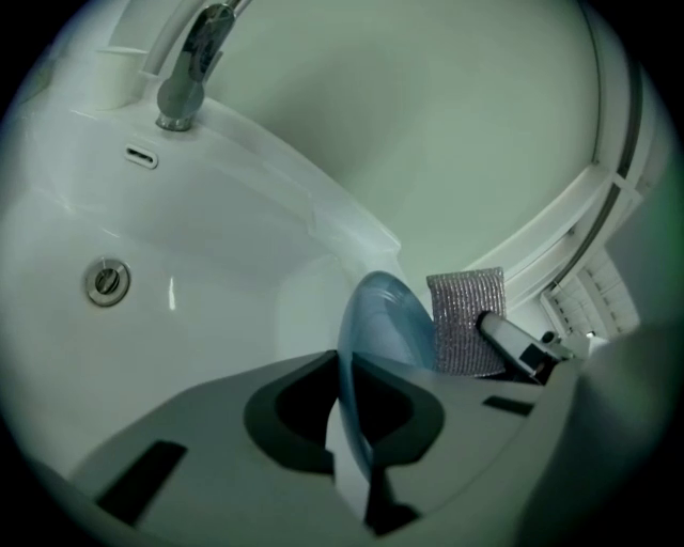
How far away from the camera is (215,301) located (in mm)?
187

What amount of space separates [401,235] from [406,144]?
33.5 centimetres

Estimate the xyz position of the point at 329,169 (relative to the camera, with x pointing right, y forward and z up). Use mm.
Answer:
(-24, 375, 269)

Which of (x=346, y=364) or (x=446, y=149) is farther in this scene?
(x=446, y=149)

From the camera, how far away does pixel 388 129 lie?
1.014 feet

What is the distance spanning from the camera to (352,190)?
0.432m

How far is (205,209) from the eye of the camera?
154mm

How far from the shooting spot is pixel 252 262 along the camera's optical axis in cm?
22.1

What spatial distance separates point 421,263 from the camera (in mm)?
786

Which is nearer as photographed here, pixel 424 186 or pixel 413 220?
pixel 424 186

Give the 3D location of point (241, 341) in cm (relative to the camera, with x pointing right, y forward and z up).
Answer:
(-13.6, 19.4, -9.5)

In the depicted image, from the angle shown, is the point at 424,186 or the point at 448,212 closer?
the point at 424,186

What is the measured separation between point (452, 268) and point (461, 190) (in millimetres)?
571

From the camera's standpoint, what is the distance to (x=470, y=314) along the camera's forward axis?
0.451ft

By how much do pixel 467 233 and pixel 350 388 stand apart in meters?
0.878

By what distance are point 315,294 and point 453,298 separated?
0.205 meters

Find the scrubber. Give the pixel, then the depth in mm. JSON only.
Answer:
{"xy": [467, 322], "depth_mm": 138}

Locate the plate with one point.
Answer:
(376, 332)

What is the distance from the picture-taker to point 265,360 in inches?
8.07
